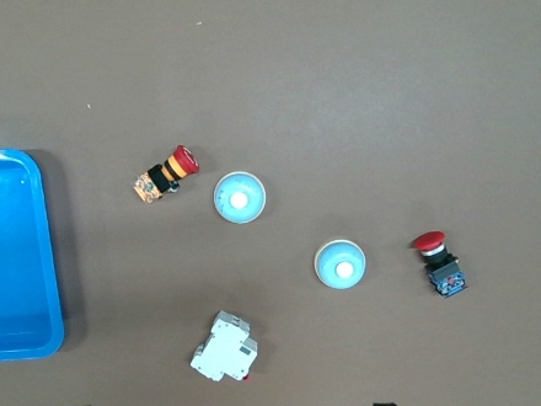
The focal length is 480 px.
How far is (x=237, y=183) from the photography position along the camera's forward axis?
0.572 metres

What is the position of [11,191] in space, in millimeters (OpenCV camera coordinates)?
(-327, -14, 595)

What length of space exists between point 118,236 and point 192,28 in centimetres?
27.1

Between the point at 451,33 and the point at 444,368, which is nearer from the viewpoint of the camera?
the point at 451,33

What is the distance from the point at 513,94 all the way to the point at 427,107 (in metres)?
0.106

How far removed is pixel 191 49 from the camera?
58.4 cm

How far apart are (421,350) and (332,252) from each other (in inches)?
7.34

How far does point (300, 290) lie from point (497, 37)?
0.390 metres

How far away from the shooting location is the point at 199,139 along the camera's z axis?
595mm

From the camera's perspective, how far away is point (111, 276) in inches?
23.99

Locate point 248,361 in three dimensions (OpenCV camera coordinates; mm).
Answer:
(-27, 200, 588)

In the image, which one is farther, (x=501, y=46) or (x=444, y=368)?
(x=444, y=368)

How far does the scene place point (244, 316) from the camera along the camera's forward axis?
61.6cm

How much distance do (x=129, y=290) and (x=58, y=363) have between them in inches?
5.68

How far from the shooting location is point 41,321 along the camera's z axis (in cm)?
61.2

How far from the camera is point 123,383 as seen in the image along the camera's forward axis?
624 mm

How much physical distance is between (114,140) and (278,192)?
0.213m

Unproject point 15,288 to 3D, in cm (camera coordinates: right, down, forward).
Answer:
(-33.4, 11.2, 60.8)

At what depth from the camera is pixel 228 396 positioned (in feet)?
2.055

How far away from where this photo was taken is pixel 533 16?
0.584 metres
